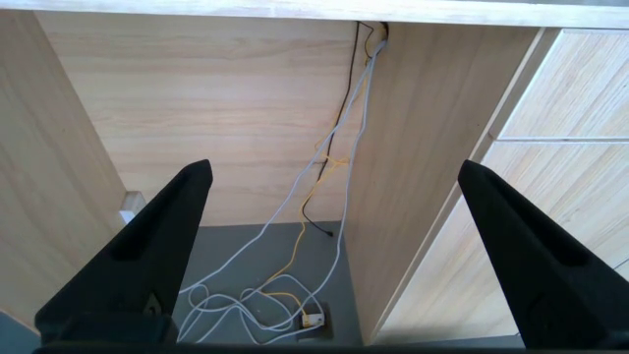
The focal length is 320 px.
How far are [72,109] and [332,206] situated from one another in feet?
2.661

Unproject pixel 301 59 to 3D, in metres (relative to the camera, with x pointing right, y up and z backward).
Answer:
(-0.036, 0.304, -0.806)

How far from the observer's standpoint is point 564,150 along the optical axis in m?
0.398

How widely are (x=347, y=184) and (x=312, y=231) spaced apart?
241 mm

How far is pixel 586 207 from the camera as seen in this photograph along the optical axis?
0.491 metres

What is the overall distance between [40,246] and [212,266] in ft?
1.662

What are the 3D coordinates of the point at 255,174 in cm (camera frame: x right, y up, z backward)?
(-19.6, 3.3, -107.3)

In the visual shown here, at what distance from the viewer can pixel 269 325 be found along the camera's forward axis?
1030mm

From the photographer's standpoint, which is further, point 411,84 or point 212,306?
point 212,306

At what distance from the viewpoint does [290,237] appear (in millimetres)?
1217

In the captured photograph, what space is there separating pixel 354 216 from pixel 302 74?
1.554 ft

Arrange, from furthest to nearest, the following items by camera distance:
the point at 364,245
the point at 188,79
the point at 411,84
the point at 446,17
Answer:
the point at 364,245 > the point at 188,79 > the point at 411,84 > the point at 446,17

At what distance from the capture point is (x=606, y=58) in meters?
0.313

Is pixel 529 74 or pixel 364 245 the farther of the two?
pixel 364 245

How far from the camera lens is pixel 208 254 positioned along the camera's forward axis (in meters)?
1.168

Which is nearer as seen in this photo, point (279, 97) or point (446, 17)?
point (446, 17)

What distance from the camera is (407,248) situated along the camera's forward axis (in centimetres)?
63.7

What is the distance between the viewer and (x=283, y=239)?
47.64 inches

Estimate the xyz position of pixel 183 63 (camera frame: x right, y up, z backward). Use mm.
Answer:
(-317, 290, -792)

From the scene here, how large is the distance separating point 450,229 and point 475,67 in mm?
235

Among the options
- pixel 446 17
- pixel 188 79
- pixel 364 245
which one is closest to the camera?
pixel 446 17

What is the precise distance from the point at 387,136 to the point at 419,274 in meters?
0.297

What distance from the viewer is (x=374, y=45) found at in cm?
76.4
